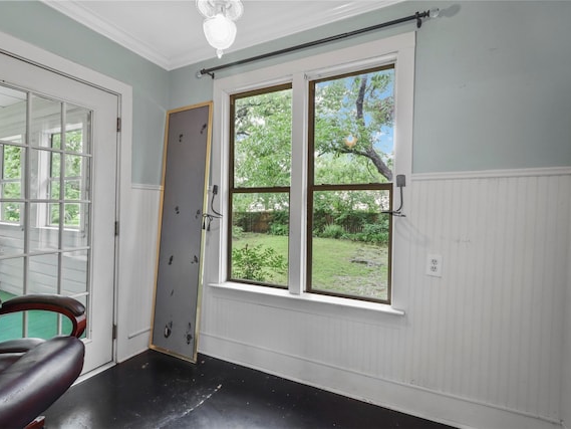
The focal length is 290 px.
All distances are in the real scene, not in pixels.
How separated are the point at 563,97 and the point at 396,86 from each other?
2.70 feet

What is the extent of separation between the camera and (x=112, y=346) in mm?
2263

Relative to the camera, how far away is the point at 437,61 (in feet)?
5.62

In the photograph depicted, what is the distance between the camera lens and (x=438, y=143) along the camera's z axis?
172 cm

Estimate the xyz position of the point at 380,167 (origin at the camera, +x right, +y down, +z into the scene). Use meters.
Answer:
(0.65, -0.32, 1.94)

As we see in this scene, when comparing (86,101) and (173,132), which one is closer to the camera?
(86,101)

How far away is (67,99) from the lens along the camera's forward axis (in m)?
1.95

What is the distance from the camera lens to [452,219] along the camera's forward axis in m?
1.68

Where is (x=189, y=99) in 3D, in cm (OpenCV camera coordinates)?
(-86, -103, 256)

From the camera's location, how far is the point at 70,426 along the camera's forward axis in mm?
1576

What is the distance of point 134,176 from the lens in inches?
94.3

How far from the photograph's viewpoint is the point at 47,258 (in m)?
1.90

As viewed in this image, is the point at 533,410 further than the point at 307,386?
No

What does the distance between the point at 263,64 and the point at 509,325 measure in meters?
2.36

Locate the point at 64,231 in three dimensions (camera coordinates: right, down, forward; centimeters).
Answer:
(-154, 12, 198)

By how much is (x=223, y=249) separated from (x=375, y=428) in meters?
1.61

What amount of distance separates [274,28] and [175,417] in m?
2.68

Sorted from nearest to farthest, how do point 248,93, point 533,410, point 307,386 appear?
point 533,410
point 307,386
point 248,93

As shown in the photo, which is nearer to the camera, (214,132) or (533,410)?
(533,410)

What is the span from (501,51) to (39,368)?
259 centimetres

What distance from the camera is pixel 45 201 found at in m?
1.87

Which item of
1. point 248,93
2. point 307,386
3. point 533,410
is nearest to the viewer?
point 533,410

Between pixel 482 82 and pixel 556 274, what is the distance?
1.10 meters
